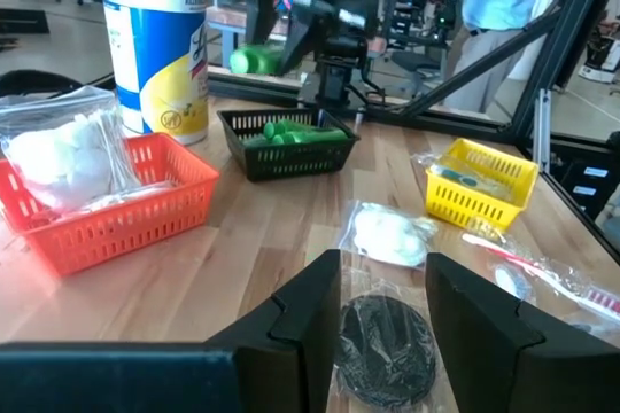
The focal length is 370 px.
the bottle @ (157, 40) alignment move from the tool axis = 22.6cm to the left, 9.2cm up
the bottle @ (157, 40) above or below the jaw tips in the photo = above
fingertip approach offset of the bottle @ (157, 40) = 35.2cm
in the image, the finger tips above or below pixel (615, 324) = above
